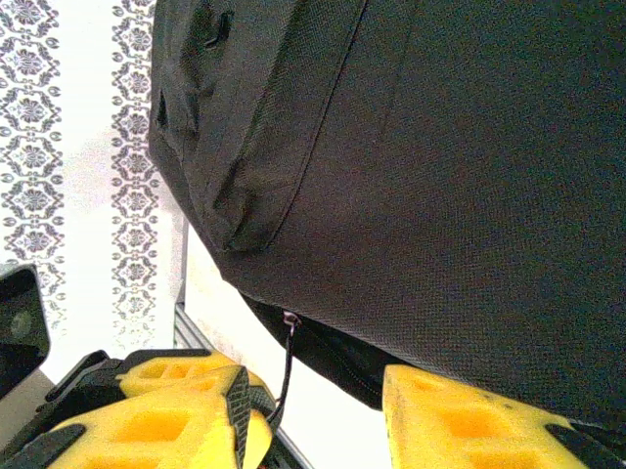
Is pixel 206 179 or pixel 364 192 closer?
pixel 364 192

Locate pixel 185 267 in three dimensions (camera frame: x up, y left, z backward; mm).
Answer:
(-51, 227, -684)

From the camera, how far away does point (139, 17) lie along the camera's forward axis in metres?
0.548

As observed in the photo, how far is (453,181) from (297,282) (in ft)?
0.273

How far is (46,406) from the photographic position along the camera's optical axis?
6.16 inches

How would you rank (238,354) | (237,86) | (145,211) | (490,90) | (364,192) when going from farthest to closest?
(145,211), (238,354), (237,86), (364,192), (490,90)

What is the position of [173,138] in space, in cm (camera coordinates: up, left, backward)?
(6.7, 9.4, -25.7)

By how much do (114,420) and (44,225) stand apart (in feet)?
1.958

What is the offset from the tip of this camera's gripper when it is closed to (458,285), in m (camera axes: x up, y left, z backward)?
(0.020, -0.046, -0.031)

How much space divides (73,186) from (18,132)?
9.3 centimetres

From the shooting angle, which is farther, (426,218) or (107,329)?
(107,329)

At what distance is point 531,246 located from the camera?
0.110m

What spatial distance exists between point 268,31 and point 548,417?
0.178m

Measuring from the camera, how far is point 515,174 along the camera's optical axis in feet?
0.384

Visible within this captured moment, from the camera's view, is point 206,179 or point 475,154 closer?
point 475,154

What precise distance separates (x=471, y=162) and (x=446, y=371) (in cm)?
6.8

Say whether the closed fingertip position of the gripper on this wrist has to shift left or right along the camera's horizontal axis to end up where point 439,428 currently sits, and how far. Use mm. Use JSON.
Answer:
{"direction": "right", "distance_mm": 20}

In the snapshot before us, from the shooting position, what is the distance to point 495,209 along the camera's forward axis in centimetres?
12.0

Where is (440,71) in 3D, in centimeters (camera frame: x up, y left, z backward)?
(6.0, -4.6, -13.8)

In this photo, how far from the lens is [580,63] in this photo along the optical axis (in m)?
0.107

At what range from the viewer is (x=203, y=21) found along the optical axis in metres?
0.201

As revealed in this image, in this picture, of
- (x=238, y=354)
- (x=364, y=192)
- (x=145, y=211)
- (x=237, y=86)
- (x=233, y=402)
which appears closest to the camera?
(x=233, y=402)

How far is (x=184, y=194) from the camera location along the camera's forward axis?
0.266m

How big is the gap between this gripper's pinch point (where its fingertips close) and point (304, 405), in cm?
30.8

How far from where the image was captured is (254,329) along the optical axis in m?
0.451

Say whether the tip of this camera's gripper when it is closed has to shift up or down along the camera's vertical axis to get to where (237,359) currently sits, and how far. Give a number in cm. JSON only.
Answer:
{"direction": "down", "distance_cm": 12.0}

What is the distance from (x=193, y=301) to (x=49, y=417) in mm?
484
